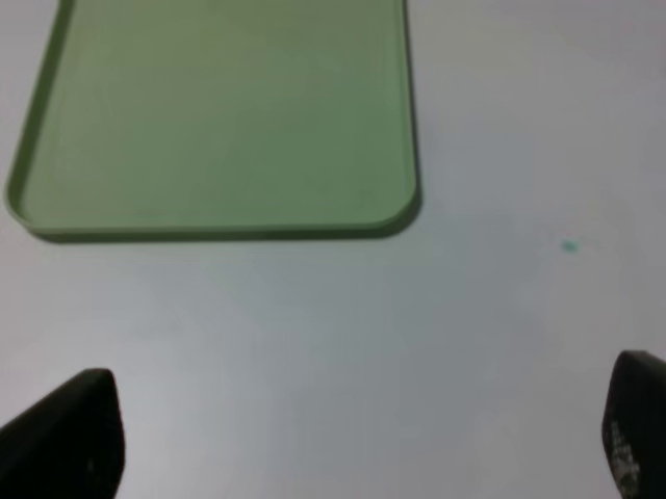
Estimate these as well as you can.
**Is the spot at column 557, row 119 nearer to the camera than the spot at column 190, row 464, or the other way round?**
the spot at column 190, row 464

**how far is it the spot at column 512, row 119 to the spot at column 190, row 464**
0.308 m

**What's the distance to the spot at column 512, row 119 from the camera position?**
0.447 m

**Work out how far the spot at column 510, row 465 is from the camera's viewpoint.**
0.334 m

